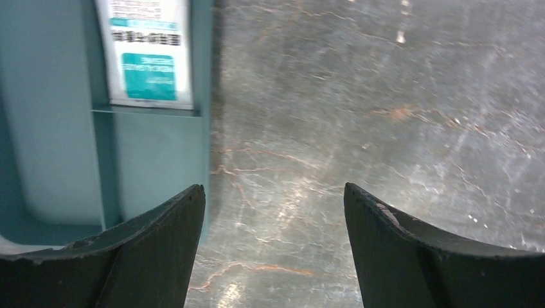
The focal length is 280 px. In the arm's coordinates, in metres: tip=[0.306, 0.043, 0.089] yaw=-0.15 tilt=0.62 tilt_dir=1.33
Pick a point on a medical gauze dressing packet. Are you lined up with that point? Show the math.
Medical gauze dressing packet: pixel (144, 25)
Spot straight below the gripper: (267, 152)
Gap right in the image ≈ -0.082 m
Gap up in the image ≈ 0.093 m
Image right, in the arm's axes = (cos(yaw), sin(yaw)) = (cos(-0.15), sin(-0.15)) = (0.989, -0.149)
Image up, in the arm's axes = (-sin(yaw), cos(yaw)) = (0.149, 0.989)
Move = gap right × image right + gap up × image up = -0.082 × (0.989, -0.149) + 0.093 × (0.149, 0.989) = (-0.067, 0.104) m
New position = tip + move = (0.306, 0.043) + (-0.067, 0.104) = (0.239, 0.147) m
Length of the move = √((-0.067)² + 0.104²) = 0.124 m
Lined up (within 0.02 m)? 0.124 ≥ 0.02, so no
